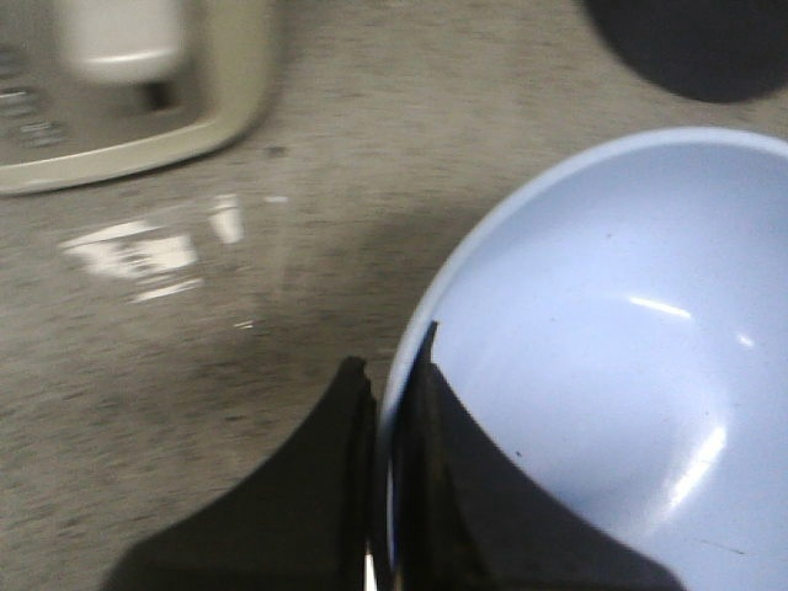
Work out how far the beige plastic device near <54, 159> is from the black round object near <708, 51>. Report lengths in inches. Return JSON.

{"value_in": 11.7}

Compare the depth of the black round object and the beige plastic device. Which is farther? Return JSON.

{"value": "black round object"}

